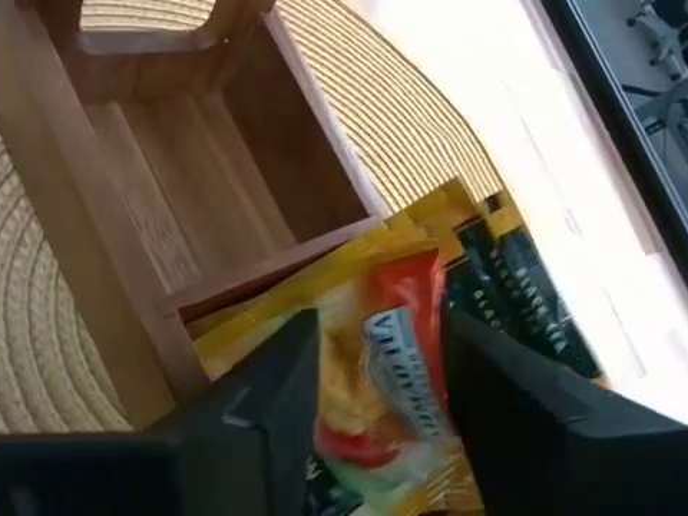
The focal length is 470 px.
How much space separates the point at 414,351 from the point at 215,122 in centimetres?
12.3

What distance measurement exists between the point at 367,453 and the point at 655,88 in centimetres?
387.0

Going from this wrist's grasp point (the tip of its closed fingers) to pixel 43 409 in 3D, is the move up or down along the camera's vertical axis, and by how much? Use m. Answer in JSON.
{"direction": "down", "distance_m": 0.020}

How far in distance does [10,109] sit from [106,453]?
121 millimetres

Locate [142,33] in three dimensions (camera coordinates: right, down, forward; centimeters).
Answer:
(-6.1, -6.8, 14.0)

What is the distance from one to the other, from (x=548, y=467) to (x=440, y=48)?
0.294m

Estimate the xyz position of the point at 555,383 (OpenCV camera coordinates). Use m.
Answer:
(0.032, 0.019, 0.071)

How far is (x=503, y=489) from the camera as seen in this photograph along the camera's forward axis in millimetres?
76

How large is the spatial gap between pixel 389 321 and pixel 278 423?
0.138 ft

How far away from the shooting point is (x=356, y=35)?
10.12 inches

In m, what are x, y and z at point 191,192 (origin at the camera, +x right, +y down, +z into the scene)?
(-0.053, -0.023, 0.162)

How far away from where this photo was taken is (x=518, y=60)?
14.25 inches

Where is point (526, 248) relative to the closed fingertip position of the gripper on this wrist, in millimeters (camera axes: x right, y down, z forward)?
(35, -21, 9)

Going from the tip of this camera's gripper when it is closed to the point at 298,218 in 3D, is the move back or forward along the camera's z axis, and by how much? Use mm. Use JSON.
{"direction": "forward", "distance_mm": 61}

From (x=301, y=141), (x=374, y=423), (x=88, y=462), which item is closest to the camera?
(x=88, y=462)

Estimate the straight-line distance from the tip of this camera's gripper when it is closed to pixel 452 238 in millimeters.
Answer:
30

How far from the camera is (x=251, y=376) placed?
0.071m

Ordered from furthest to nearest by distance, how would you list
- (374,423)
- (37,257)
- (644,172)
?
(644,172) > (37,257) > (374,423)

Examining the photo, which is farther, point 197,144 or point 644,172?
point 644,172

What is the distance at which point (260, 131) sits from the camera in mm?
169

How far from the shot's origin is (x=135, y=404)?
118mm

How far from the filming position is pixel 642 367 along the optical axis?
294 millimetres

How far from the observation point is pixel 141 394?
111mm

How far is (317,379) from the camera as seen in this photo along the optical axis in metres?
0.095

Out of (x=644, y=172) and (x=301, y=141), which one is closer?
(x=301, y=141)

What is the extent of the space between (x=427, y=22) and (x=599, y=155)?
18.4 cm
